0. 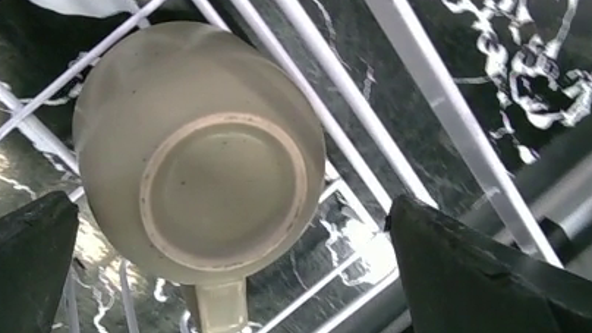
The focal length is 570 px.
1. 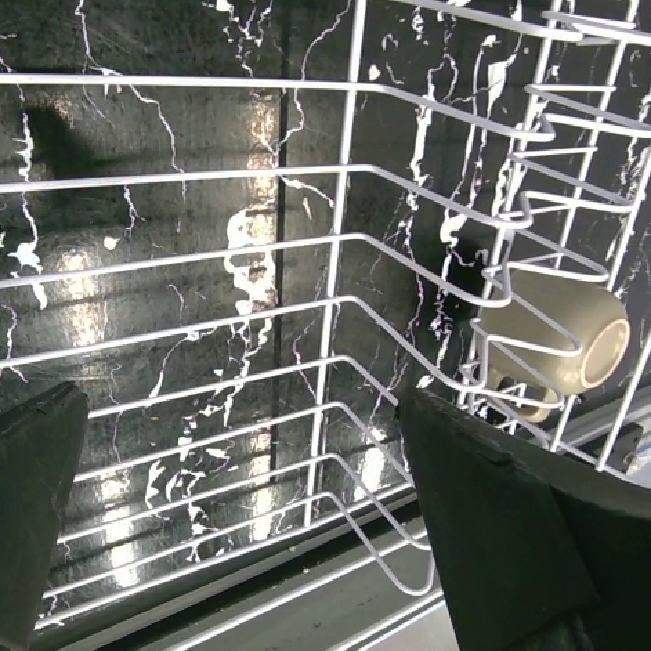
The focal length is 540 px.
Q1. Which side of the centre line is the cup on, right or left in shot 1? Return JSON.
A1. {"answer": "right"}

